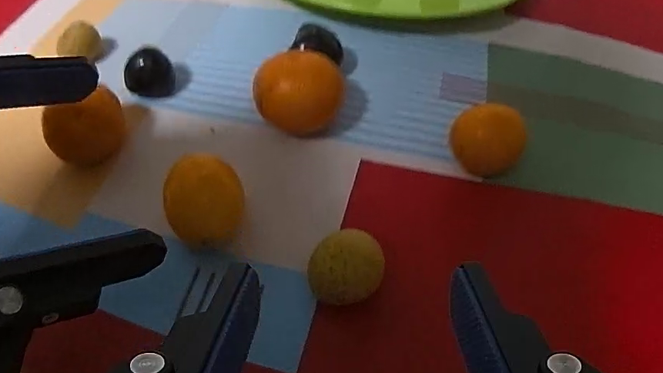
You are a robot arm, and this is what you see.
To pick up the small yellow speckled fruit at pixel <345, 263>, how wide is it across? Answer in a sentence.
Measured across, the small yellow speckled fruit at pixel <345, 263> comes to 26 mm.

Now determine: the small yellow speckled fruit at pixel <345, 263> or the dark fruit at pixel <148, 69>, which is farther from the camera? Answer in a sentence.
Between the dark fruit at pixel <148, 69> and the small yellow speckled fruit at pixel <345, 263>, the one that lies farther from the camera is the dark fruit.

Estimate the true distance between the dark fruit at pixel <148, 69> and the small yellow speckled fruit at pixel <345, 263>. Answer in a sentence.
The segment joining the dark fruit at pixel <148, 69> and the small yellow speckled fruit at pixel <345, 263> has a length of 142 mm.

